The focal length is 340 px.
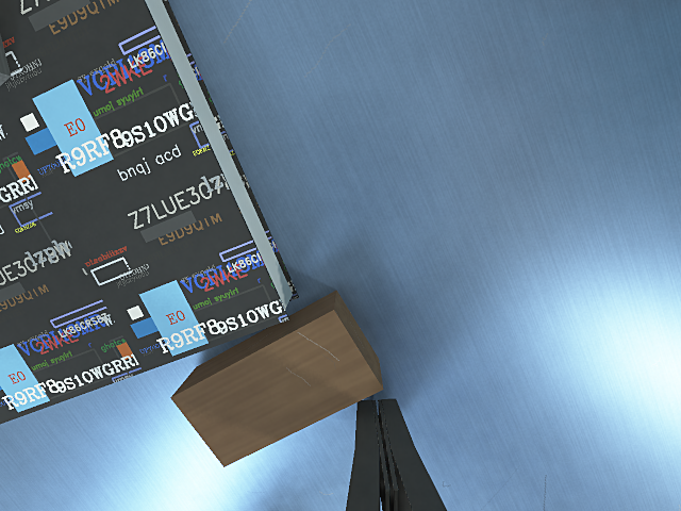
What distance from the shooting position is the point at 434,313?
122 mm

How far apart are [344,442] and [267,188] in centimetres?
10.3

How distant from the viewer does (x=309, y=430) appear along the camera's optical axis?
134 mm

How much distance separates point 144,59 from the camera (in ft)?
0.286

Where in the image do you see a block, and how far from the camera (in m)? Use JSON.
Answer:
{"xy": [280, 380], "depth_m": 0.108}

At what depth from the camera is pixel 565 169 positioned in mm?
109

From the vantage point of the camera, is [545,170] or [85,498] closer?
[545,170]

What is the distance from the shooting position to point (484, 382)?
127 mm

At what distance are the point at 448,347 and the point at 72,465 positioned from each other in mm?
164

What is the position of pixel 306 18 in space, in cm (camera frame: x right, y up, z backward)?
(-1.0, 7.2, -10.2)

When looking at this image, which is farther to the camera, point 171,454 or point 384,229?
point 171,454

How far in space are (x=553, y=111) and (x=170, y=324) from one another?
137 millimetres

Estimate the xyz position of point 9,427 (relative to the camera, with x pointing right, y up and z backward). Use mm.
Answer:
(-137, -71, -139)

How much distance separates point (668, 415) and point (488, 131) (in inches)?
5.05

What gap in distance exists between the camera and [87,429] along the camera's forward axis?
5.42 inches

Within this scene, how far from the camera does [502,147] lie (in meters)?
0.108

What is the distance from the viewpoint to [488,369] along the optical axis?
126mm
